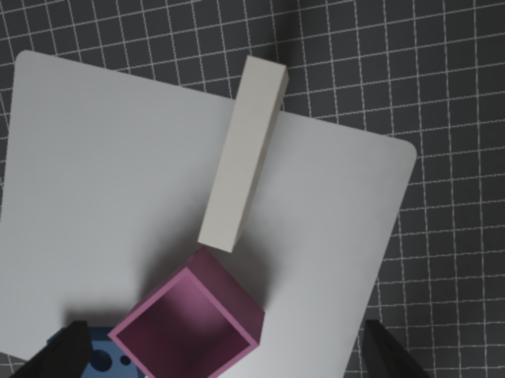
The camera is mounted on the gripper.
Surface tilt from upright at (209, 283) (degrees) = 1
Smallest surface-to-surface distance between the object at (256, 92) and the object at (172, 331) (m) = 0.036
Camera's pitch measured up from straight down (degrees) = 12
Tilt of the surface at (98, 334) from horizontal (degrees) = 90
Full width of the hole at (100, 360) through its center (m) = 0.028
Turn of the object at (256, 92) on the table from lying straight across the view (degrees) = 74
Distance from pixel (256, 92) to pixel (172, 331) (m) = 0.284
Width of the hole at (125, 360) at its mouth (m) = 0.013
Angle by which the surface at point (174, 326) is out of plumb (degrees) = 90
